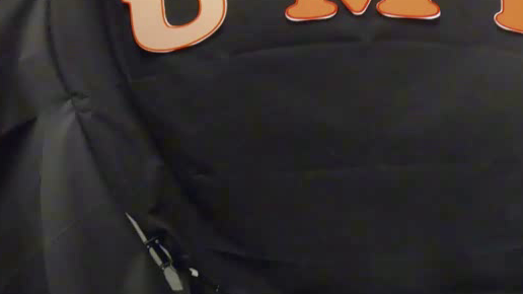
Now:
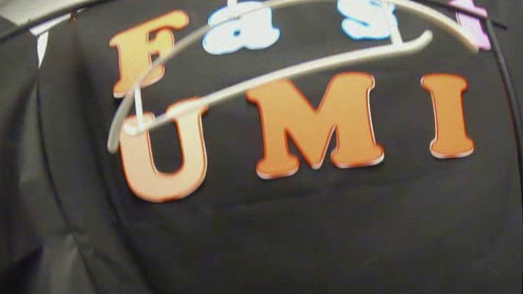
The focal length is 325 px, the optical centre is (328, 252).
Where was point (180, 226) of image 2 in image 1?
[191, 76]
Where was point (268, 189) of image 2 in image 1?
[297, 34]
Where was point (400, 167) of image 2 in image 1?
[459, 30]
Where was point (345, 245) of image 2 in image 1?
[388, 102]
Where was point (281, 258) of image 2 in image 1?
[309, 111]
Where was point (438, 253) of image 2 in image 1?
[496, 129]
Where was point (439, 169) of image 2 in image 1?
[503, 41]
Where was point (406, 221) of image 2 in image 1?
[463, 85]
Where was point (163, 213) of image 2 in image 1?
[172, 64]
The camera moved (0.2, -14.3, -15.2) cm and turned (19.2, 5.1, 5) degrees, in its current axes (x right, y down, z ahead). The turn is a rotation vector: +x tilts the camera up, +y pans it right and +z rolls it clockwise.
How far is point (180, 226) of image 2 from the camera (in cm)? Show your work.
In image 1: (191, 76)
Lens distortion: too large to triangulate
Depth ≈ 89.3 cm
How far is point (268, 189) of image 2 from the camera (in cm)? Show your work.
In image 1: (297, 34)
Lens distortion: too large to triangulate
Depth ≈ 90.2 cm
